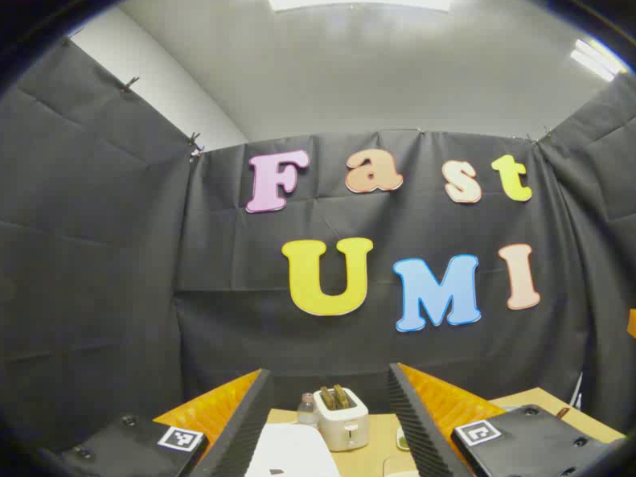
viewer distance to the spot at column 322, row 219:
113 centimetres.
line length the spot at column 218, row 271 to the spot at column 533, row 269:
145 centimetres.
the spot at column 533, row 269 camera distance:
86 centimetres.
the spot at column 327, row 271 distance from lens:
104 centimetres.
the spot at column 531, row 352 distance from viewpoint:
73 centimetres.
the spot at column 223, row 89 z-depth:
237 centimetres.
